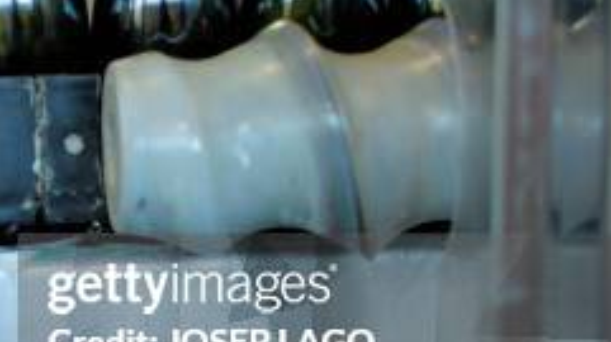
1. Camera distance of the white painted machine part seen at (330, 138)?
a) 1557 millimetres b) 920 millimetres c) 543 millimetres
a
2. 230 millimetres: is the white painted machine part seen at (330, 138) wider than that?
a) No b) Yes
a
